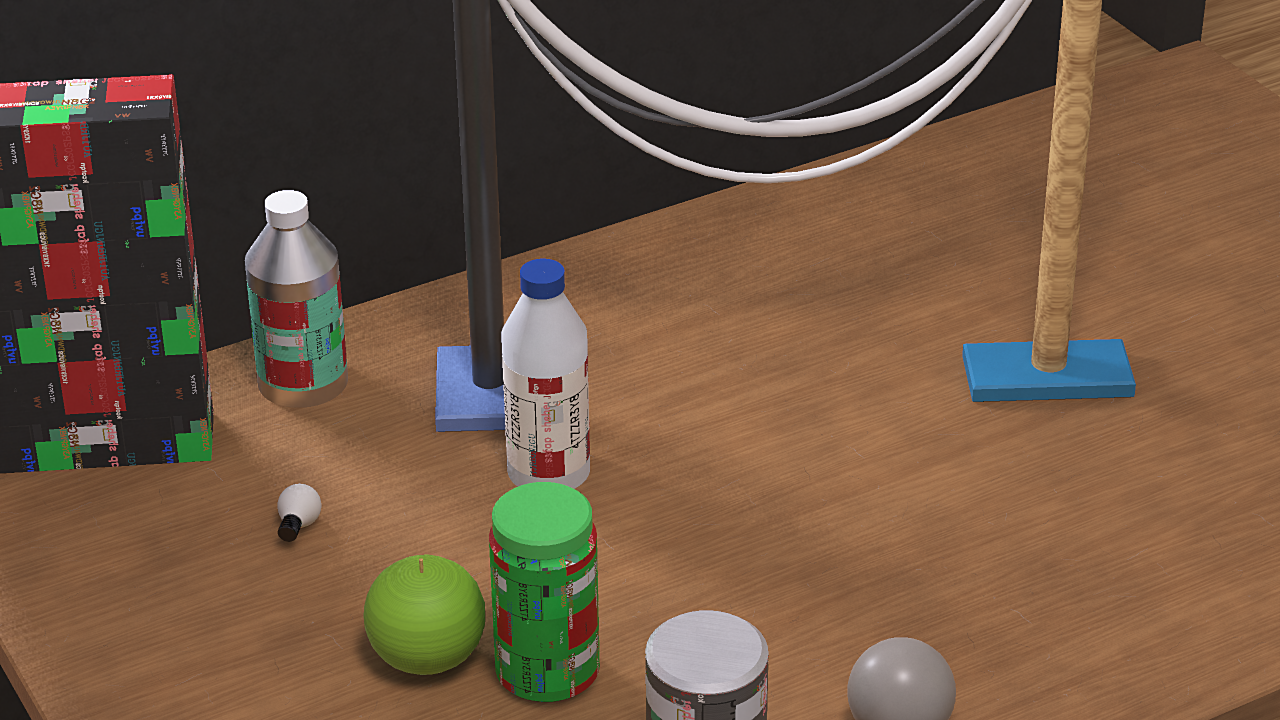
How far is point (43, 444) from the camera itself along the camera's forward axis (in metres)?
2.05

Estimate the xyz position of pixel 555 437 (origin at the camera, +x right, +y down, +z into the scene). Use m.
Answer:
(-0.058, 0.054, 2.010)

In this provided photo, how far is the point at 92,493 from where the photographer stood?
6.707ft

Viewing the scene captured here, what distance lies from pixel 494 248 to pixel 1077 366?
44.0cm

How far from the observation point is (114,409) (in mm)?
2038

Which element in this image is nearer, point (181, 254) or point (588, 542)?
point (588, 542)

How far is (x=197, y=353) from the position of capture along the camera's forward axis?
201.6cm

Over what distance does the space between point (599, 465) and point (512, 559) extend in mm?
274

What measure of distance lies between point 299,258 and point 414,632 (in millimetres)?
340

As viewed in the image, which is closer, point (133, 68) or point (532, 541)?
point (532, 541)

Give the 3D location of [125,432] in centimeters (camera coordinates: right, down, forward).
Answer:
(-36.3, 5.1, 205.1)

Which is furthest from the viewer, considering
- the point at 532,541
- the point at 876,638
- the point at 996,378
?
the point at 996,378

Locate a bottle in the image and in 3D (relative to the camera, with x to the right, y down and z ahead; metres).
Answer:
(546, 382), at (-0.064, 0.015, 1.981)

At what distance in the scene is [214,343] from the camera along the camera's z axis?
2.40m

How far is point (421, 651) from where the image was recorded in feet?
6.07

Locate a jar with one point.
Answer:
[544, 591]

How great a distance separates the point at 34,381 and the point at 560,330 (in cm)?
37.2

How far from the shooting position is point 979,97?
2691mm

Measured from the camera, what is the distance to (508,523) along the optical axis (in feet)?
5.91
